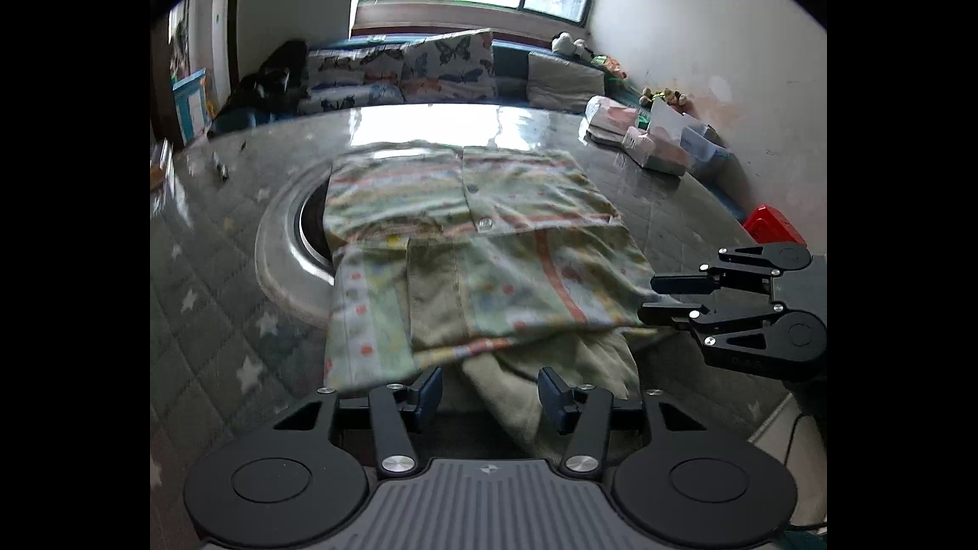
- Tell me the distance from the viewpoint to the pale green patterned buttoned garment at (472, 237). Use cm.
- 25.7 centimetres
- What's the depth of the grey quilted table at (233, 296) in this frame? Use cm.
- 19.8 centimetres
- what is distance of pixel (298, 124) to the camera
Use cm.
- 42.4 centimetres
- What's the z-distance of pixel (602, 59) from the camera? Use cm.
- 182.4 centimetres
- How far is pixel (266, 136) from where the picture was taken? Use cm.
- 38.8 centimetres
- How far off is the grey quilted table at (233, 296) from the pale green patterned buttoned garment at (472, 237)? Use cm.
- 21.4 centimetres
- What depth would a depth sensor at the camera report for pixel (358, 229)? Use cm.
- 26.5 centimetres
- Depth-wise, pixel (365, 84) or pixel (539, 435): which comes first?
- Pixel (539, 435)
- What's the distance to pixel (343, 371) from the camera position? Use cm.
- 16.4 centimetres
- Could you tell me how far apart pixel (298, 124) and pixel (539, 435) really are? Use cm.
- 60.1 centimetres
